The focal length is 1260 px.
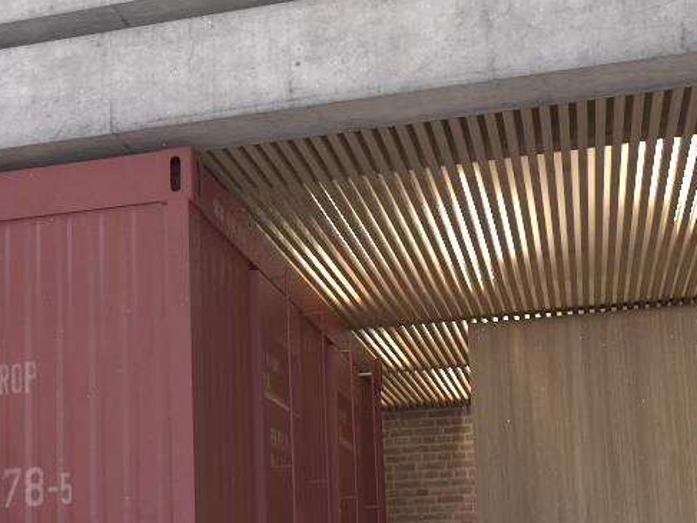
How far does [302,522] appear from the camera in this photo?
659 cm

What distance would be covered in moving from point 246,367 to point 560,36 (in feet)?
6.79

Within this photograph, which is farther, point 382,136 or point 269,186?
point 269,186

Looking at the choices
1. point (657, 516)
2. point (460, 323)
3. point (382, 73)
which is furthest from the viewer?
point (460, 323)

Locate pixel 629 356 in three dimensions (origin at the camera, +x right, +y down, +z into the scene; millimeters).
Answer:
(1818, 635, 8416)

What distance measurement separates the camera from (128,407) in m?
4.98

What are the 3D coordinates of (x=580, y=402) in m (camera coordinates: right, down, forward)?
(1.51, 0.94, 8.40)

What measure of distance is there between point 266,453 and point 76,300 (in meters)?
1.33

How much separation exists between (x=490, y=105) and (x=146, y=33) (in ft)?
4.66

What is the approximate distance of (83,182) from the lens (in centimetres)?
524

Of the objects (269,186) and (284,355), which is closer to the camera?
(269,186)

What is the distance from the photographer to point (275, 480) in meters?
6.06

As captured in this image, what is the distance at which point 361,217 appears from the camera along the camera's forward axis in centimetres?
645

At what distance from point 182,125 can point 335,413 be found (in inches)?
123

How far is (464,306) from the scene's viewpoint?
332 inches

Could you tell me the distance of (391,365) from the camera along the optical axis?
10451mm

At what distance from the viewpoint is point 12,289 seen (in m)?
5.20

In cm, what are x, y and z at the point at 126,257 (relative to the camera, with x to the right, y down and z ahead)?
(-91, -2, 515)

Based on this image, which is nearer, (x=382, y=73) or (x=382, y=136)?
(x=382, y=73)

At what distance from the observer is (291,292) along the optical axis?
22.6ft

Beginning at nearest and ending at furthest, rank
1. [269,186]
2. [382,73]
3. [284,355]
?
[382,73]
[269,186]
[284,355]

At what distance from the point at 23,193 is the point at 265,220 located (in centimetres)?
151

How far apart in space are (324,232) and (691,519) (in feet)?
10.6
